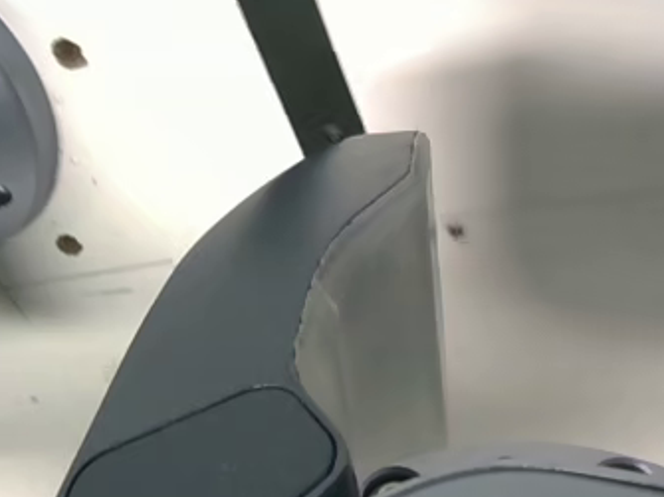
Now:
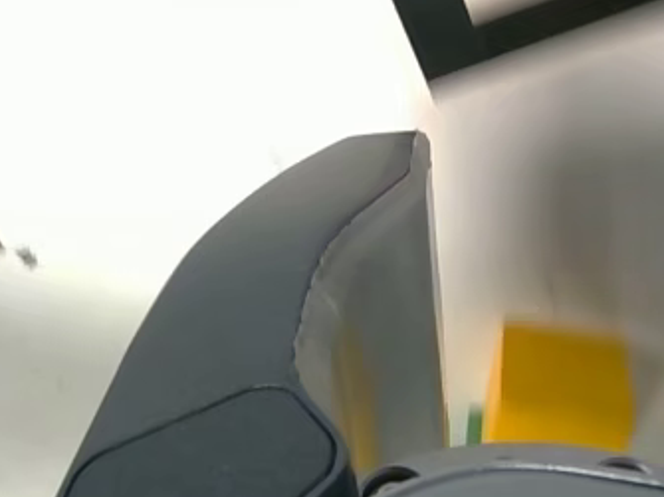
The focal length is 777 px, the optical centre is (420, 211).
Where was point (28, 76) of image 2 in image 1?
[564, 29]
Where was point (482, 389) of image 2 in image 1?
out of view
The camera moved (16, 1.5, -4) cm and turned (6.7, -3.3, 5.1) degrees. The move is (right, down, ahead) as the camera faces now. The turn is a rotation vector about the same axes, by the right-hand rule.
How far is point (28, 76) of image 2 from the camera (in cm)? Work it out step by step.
Match in image 1: (564, 29)
Lens distortion: small
Without the rotation = (564, 29) rotated by (-6.7, 3.3, -5.1) degrees = (595, 107)
Parallax in x = 595 − 28 = 567 px
Pixels from centre = 595 − 420 = 175 px
Depth = (focal length × move right − pixels from centre × move ahead) / parallax = (777 × 16 − 175 × (-4)) / 567 = (12432 − (-700)) / 567 = 13132 / 567 = 23.2 cm
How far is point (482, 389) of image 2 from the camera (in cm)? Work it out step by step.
Match in image 1: out of view, so can't triangulate
Estimated depth ≈ 27.1 cm
